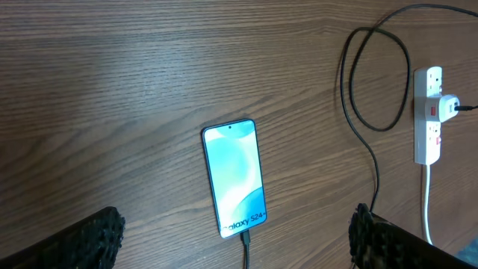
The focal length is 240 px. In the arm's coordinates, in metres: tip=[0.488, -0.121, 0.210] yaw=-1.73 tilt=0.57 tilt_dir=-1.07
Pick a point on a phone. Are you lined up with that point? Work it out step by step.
Phone: pixel (229, 138)
Where the gripper would land: (155, 143)
Gap right in the image ≈ 0.092 m
Gap up in the image ≈ 0.003 m
Image right, in the arm's axes = (cos(yaw), sin(yaw)) = (cos(-1.73), sin(-1.73)) = (-0.159, -0.987)
Image up, in the arm's axes = (-sin(yaw), cos(yaw)) = (0.987, -0.159)
Move = gap right * image right + gap up * image up = 0.092 * (-0.159, -0.987) + 0.003 * (0.987, -0.159) = (-0.012, -0.091) m
Target = tip + move = (0.488, -0.121) + (-0.012, -0.091) = (0.476, -0.212) m
Length of the move = sqrt((-0.012)^2 + (-0.091)^2) = 0.092 m
Lined up (within 0.02 m)? 0.092 >= 0.02, so no
